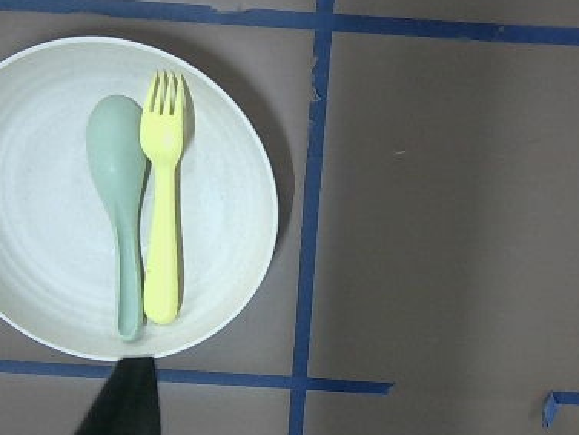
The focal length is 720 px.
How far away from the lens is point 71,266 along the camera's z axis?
45.4 cm

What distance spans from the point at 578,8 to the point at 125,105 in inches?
10.29

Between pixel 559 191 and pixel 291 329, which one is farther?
pixel 291 329

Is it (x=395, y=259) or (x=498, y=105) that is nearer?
(x=498, y=105)

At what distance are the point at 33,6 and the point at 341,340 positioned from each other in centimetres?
27.3

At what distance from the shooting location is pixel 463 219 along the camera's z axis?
434 millimetres

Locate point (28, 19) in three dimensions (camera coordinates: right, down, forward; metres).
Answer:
(-0.147, -0.112, 0.409)

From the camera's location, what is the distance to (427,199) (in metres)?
0.431

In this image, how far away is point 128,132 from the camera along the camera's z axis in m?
0.416

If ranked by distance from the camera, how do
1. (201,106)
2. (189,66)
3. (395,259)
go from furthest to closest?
(395,259)
(201,106)
(189,66)

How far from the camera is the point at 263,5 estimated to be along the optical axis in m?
0.398

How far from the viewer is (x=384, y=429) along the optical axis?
0.488 meters

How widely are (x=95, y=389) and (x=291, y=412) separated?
131 millimetres

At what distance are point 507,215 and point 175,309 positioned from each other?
8.28 inches

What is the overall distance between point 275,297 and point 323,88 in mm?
137

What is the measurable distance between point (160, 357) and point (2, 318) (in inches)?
4.47

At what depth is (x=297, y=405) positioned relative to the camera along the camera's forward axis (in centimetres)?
48.6

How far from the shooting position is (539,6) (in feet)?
1.277

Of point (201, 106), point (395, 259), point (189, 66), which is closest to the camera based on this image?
point (189, 66)

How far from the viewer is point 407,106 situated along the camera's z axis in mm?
412

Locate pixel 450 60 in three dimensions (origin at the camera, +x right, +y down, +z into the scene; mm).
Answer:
(91, -89, 402)

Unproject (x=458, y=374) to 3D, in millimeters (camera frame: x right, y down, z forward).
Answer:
(111, 103, 471)
